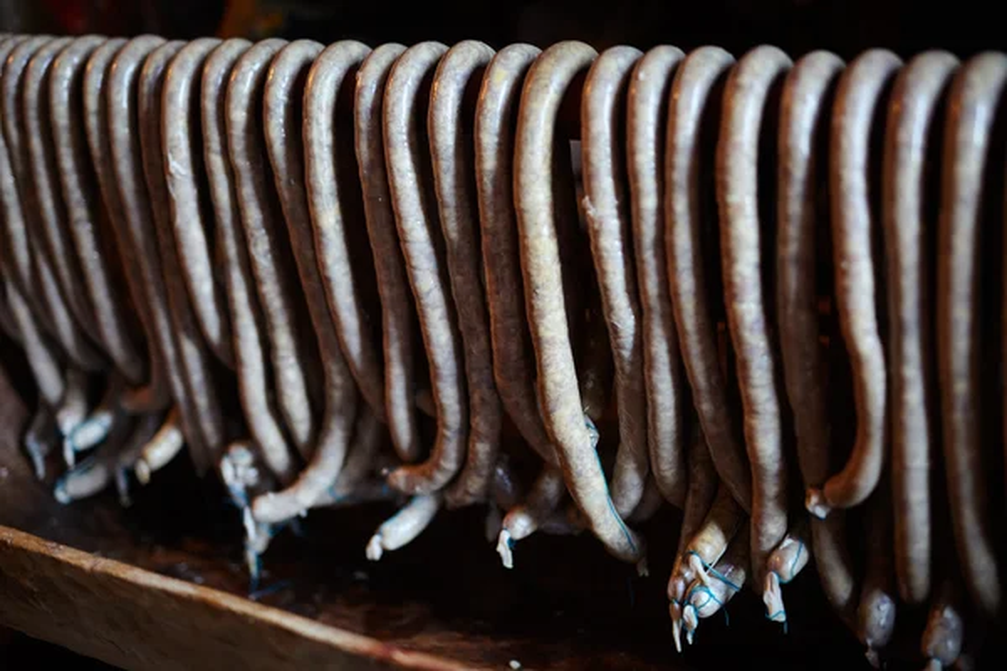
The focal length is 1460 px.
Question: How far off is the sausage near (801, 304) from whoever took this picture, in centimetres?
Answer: 87.2cm

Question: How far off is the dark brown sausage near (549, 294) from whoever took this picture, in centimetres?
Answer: 94.0cm

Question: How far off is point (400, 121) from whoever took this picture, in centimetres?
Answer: 95.5cm

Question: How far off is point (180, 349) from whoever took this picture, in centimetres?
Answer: 116.6cm

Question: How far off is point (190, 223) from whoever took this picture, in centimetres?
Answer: 107.7cm

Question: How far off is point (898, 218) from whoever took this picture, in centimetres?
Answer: 81.6cm

